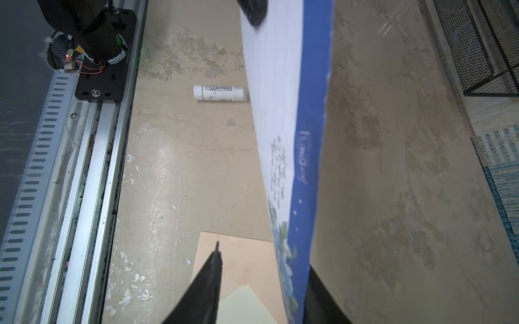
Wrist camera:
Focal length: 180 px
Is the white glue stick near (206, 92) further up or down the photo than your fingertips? up
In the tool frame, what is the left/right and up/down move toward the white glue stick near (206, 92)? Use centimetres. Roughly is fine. left by 9 cm, then up by 4 cm
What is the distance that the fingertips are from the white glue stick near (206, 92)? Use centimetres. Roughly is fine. 30 cm
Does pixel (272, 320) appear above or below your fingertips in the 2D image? below
